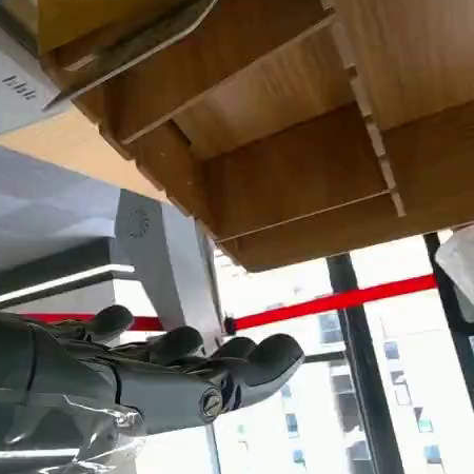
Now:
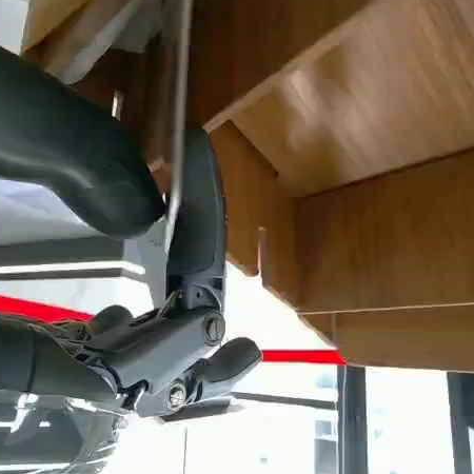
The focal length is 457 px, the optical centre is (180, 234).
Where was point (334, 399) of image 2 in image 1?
[342, 349]
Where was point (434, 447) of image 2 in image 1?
[445, 372]
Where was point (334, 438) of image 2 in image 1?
[353, 389]
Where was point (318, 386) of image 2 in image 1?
[325, 341]
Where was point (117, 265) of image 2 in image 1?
[109, 269]
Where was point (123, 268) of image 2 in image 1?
[114, 269]
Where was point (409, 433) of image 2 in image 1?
[419, 365]
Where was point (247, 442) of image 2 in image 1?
[270, 411]
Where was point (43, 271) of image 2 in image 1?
[38, 292]
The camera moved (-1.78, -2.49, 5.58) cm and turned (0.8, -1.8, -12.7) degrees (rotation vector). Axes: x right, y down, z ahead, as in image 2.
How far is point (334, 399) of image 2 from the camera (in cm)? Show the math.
Same point in image 1: (342, 349)
Lens distortion: small
With the camera's turn undone = (342, 349) rotated by (-0.8, 1.8, 12.7) degrees = (328, 392)
Disparity in y = 392 - 399 = -7 px, too small to triangulate
Estimated depth: about 341.7 cm
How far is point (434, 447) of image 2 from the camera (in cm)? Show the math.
Same point in image 1: (445, 372)
Lens distortion: small
With the camera's turn undone = (445, 372) rotated by (-0.8, 1.8, 12.7) degrees = (427, 439)
Disparity in y = 439 - 447 = -8 px, too small to triangulate
Estimated depth: about 294.2 cm
